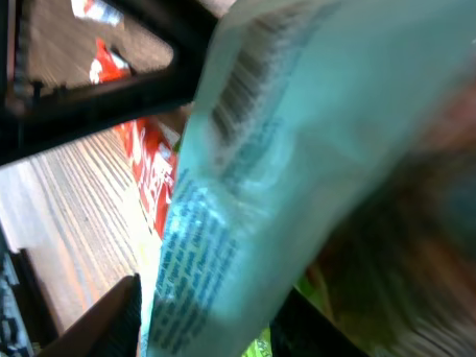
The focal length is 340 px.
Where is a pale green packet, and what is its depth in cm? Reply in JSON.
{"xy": [338, 57], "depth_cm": 6.4}
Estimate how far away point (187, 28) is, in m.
0.087
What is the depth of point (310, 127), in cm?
6.7
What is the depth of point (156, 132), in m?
0.167
